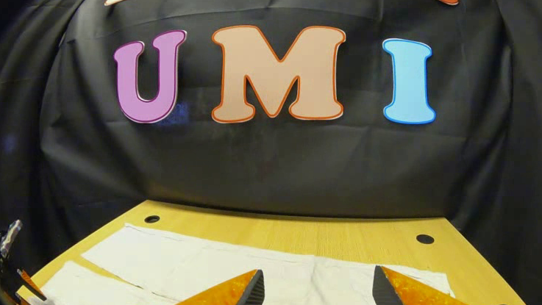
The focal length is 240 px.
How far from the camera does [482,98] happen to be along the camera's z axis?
1.644 feet

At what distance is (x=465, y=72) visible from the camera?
1.627 ft

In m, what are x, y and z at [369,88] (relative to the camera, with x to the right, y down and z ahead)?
(0.237, -0.187, 0.530)

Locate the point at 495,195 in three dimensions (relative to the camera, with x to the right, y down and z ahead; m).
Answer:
(0.784, 0.157, 0.535)

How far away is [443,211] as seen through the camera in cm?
59.5

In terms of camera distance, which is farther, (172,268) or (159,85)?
(159,85)

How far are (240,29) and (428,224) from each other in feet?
2.629

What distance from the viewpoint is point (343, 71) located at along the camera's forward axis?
0.523m

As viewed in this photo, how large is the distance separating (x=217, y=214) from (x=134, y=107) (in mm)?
412

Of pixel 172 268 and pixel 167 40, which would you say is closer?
pixel 172 268

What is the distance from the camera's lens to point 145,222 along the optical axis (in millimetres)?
541

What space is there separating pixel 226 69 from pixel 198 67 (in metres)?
0.074

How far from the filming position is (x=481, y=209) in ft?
1.866

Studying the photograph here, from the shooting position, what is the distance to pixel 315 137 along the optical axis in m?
0.573

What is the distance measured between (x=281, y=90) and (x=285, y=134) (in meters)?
0.122

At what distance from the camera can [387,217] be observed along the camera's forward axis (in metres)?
0.612

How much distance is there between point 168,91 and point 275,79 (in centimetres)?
27.3

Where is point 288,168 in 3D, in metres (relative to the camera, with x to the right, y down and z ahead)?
(0.045, 0.047, 0.597)

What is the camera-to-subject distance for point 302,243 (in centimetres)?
49.6

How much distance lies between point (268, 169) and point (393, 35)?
532mm
